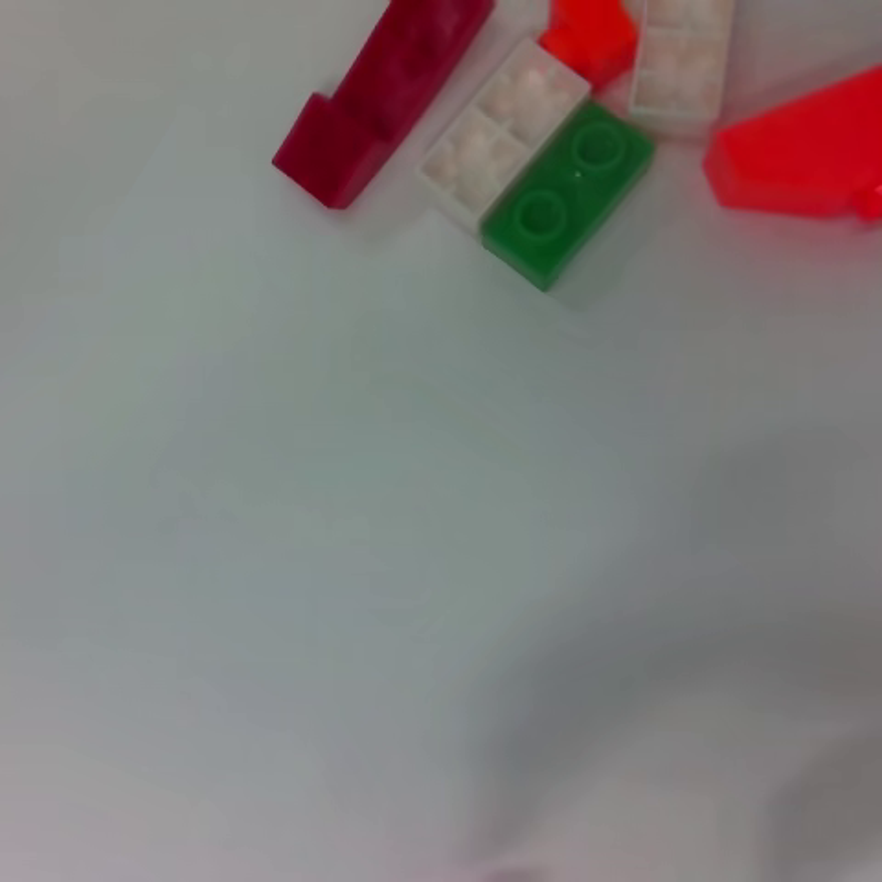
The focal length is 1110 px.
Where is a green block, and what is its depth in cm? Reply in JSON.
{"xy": [561, 201], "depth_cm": 20.4}
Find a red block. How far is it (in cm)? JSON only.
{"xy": [344, 136], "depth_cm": 21.3}
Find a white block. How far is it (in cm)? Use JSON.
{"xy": [533, 92], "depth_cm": 20.7}
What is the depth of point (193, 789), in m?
0.215
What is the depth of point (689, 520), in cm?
20.4
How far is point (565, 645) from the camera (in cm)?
20.6
